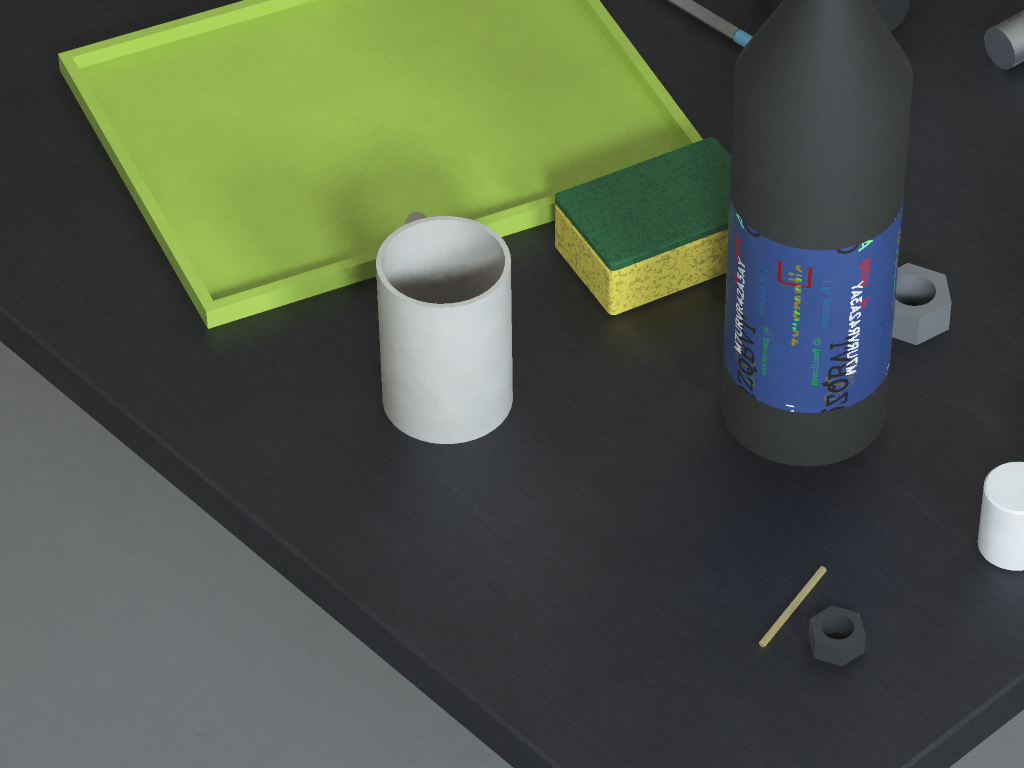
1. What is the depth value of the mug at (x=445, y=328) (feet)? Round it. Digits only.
6
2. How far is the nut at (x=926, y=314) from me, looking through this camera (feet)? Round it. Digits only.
7
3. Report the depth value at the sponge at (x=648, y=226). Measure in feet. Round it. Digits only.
7
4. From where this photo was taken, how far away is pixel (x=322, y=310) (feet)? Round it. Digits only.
7
